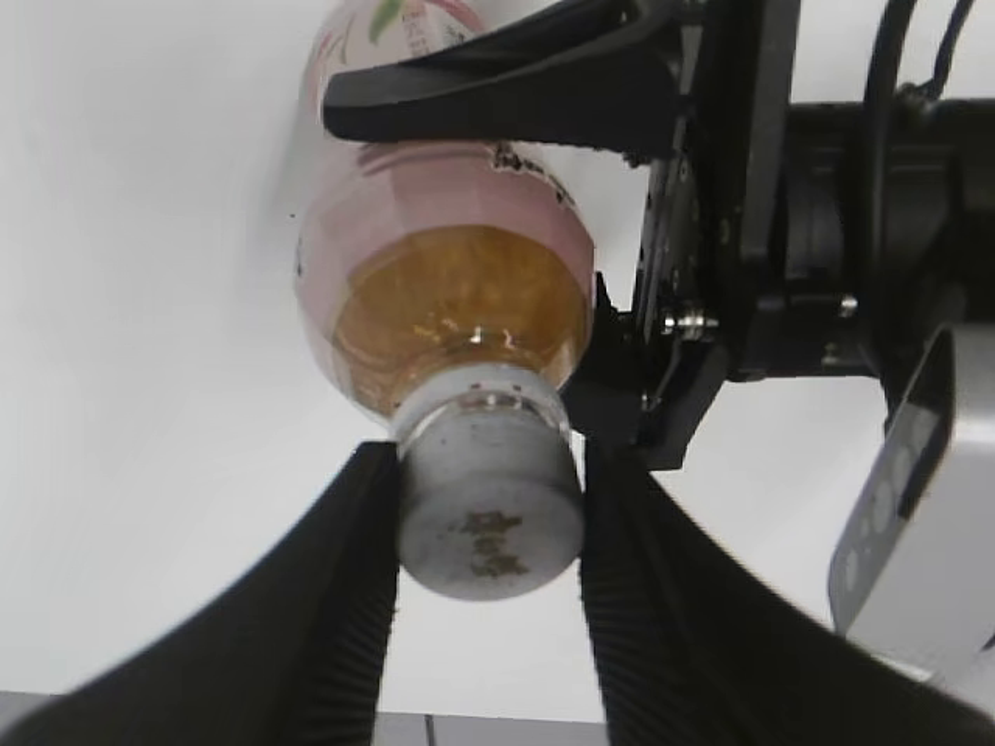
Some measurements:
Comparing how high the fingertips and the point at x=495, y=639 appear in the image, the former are higher.
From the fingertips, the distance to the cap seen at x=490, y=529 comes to 14 millimetres.
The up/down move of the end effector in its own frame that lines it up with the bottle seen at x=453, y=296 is 26 millimetres up.
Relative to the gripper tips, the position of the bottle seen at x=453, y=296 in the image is higher.
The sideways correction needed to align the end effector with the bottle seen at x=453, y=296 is 6 millimetres left.
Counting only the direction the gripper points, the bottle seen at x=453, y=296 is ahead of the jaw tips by 24 millimetres.
